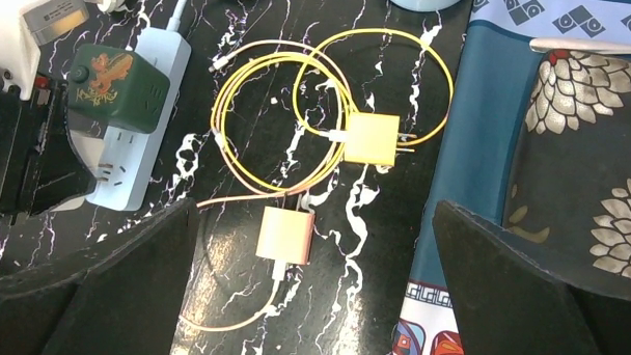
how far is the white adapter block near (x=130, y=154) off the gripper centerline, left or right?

left 16.9 centimetres

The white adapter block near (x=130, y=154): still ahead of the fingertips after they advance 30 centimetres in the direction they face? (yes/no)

no

